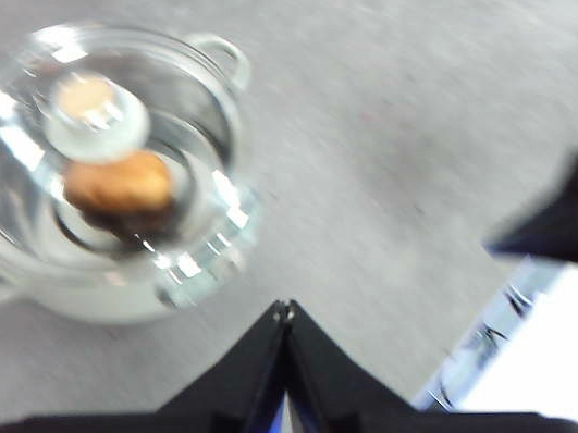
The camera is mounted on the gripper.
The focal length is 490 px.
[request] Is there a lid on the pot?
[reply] Yes, there is.
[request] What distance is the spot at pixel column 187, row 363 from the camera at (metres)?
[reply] 0.470 m
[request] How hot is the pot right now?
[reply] Can't tell from a photo.
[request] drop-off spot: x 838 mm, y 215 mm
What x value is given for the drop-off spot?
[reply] The x value given for the drop-off spot is 838 mm.
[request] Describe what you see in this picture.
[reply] A pale pot with a clear glass lid sits on a grey surface at the left, and an orange-brown item shows through the glass. Dark gripper parts reach in from the bottom edge, and another dark shape is at the right. A bright white area with a patterned blue-grey edge fills the lower right corner.
